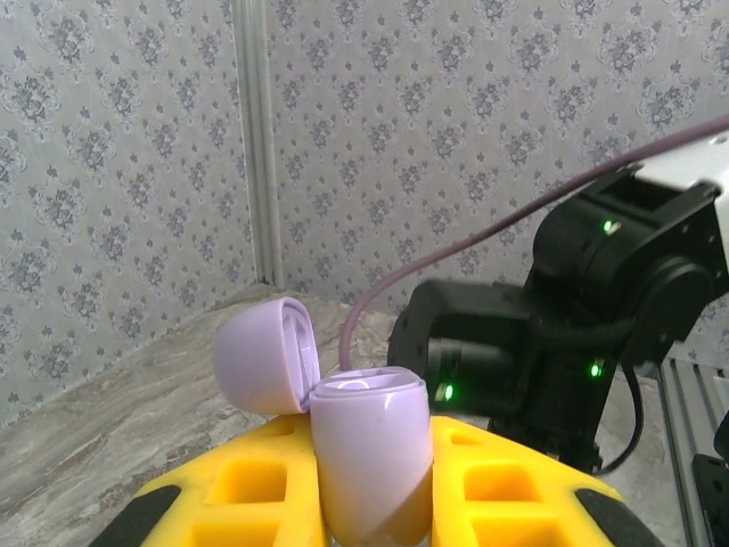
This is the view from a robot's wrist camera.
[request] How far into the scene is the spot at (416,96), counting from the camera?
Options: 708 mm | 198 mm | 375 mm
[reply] 708 mm
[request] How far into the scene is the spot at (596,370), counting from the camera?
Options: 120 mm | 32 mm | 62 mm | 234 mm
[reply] 234 mm
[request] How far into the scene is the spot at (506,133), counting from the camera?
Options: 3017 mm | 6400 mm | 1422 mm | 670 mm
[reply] 670 mm
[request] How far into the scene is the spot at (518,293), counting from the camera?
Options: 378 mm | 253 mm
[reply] 253 mm
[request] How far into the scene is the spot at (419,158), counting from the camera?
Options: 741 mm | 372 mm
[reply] 741 mm
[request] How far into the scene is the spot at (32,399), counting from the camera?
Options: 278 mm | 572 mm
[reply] 572 mm
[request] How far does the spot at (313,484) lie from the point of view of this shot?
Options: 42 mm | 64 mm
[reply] 64 mm
